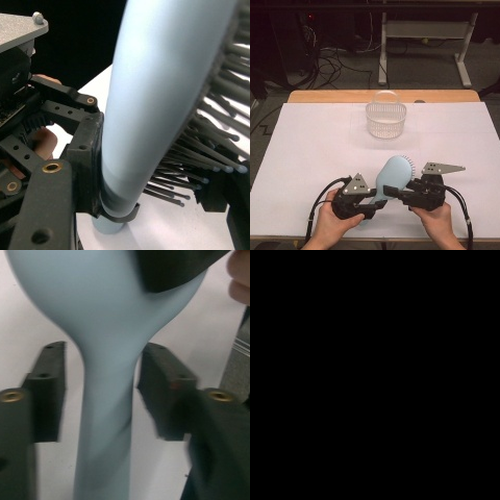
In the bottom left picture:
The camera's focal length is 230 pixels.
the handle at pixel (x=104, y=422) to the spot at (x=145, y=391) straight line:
2.4 cm
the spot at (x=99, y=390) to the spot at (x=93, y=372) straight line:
0.8 cm
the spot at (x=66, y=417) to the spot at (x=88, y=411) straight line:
6.3 cm
